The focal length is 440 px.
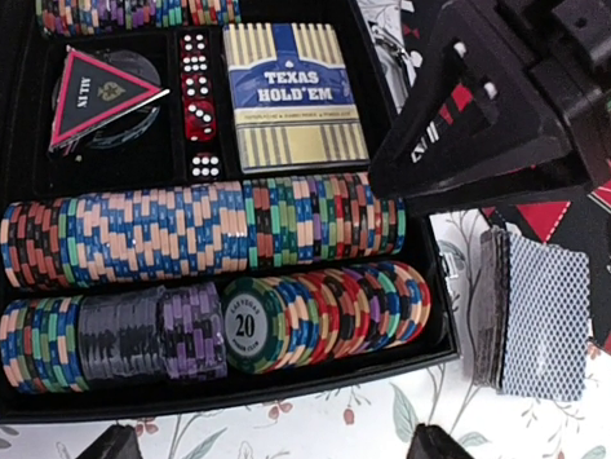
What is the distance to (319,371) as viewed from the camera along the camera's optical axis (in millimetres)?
180

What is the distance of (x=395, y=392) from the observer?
21.2cm

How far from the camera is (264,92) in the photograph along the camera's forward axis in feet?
0.721

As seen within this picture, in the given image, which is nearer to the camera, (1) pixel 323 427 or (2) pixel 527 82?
(2) pixel 527 82

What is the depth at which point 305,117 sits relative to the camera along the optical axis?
0.221 metres

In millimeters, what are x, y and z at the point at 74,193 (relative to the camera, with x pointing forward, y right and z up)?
(198, -115, 18)

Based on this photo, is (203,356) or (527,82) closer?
(527,82)

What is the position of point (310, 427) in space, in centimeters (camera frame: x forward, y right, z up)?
(19.7, 0.3, -9.4)

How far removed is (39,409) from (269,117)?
17.2cm

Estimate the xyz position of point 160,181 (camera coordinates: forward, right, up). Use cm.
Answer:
(20.8, -7.1, 2.4)

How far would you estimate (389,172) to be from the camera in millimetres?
166

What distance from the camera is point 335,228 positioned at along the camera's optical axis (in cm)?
18.7

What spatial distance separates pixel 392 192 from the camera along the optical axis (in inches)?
6.51

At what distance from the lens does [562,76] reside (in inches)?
4.25

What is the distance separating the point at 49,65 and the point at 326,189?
0.546ft

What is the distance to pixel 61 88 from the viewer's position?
0.646 ft

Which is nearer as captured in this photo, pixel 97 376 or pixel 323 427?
pixel 97 376

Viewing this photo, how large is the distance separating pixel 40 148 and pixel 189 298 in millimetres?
112

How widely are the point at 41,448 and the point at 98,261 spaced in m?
0.099

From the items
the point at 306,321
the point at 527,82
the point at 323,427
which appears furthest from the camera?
the point at 323,427

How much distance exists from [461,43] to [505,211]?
15.4 cm

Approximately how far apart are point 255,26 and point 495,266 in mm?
187

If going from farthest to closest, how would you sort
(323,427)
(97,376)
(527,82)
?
(323,427) → (97,376) → (527,82)
